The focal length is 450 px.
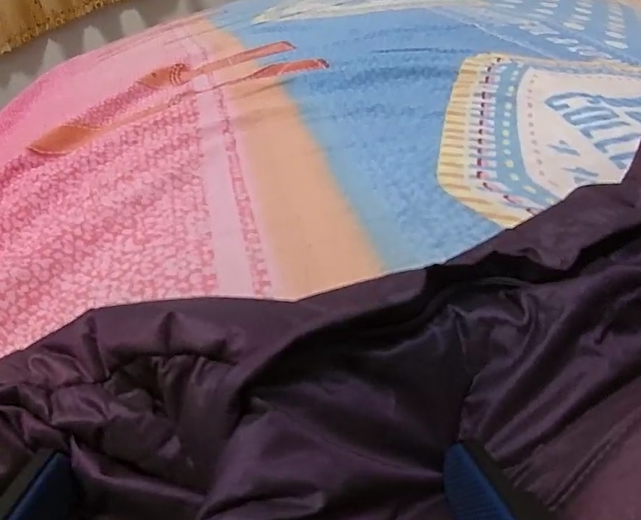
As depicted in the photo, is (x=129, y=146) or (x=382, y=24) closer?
(x=129, y=146)

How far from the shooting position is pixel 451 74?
328 mm

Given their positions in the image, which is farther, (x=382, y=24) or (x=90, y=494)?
(x=382, y=24)

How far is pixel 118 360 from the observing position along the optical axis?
13.0 cm

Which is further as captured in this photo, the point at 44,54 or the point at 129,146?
the point at 44,54

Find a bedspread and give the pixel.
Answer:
[136,208]

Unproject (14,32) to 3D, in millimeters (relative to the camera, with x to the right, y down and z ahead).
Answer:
(-1074, -916, 1216)

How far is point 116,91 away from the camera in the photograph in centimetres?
43.2

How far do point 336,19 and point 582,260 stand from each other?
504 mm

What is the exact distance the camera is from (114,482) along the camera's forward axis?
0.348ft

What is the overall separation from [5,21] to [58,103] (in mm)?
1292

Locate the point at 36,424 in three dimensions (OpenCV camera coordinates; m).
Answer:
(-0.090, 0.051, 0.113)

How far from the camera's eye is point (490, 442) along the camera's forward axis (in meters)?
0.123

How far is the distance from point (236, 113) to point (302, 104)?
1.92 inches

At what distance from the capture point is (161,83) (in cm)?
41.3

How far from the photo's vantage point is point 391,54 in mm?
380

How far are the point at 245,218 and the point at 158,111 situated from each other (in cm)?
20.3

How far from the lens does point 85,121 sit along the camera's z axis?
0.363 metres
